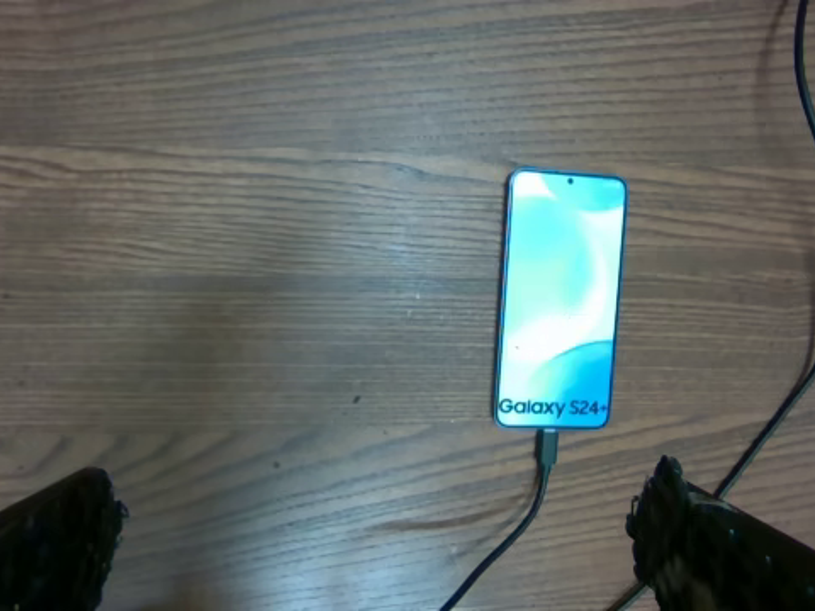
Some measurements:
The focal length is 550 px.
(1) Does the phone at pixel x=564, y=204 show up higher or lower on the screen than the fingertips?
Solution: In the frame, the phone at pixel x=564, y=204 appears higher than the fingertips.
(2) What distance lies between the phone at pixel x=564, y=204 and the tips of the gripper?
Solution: Looks like 11.0 inches.
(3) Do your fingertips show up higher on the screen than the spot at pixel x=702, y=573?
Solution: Yes.
